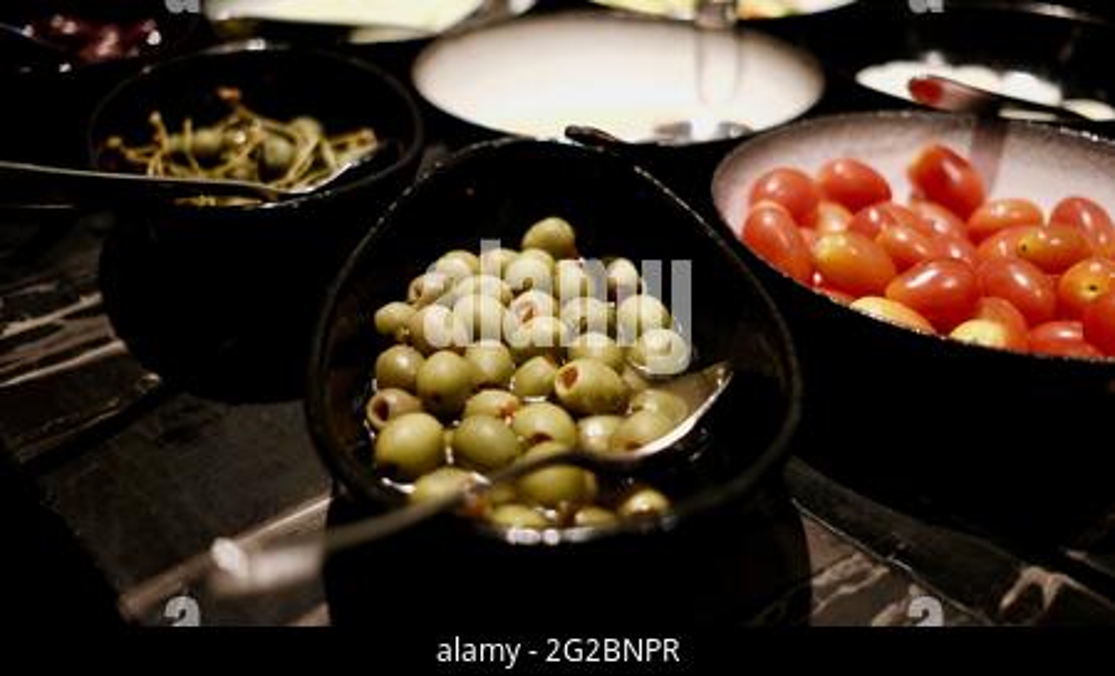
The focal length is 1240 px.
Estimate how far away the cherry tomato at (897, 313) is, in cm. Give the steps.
Opposite edges: (852, 301), (935, 333)
Physical size ≈ 2.7 cm
Size in pixels = sqrt((935 - 852)^2 + (333 - 301)^2) = 89 px
Distance = focal length * physical size / size in pixels = 1240 * 2.7 / 89 = 37.6 cm
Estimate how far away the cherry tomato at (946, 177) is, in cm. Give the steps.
Opposite edges: (913, 158), (981, 205)
Physical size ≈ 3.1 cm
Size in pixels = sqrt((981 - 913)^2 + (205 - 158)^2) = 83 px
Distance = focal length * physical size / size in pixels = 1240 * 3.1 / 83 = 46.3 cm
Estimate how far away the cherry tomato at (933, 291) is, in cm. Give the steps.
Opposite edges: (906, 270), (972, 316)
Physical size ≈ 2.5 cm
Size in pixels = sqrt((972 - 906)^2 + (316 - 270)^2) = 80 px
Distance = focal length * physical size / size in pixels = 1240 * 2.5 / 80 = 38.8 cm
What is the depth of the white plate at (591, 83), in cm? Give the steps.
Opposite edges: (410, 70), (824, 83)
Physical size ≈ 19.3 cm
Size in pixels = sqrt((824 - 410)^2 + (83 - 70)^2) = 414 px
Distance = focal length * physical size / size in pixels = 1240 * 19.3 / 414 = 57.8 cm
